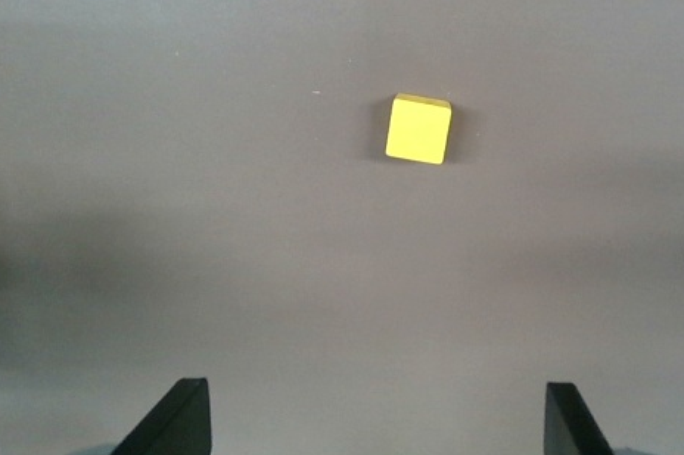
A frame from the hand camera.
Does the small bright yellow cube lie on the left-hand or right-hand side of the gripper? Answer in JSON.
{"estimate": "right"}
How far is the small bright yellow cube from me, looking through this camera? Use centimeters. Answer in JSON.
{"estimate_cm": 47.6}
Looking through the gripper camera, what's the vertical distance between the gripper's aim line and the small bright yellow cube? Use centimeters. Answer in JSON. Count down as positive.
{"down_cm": -7.3}
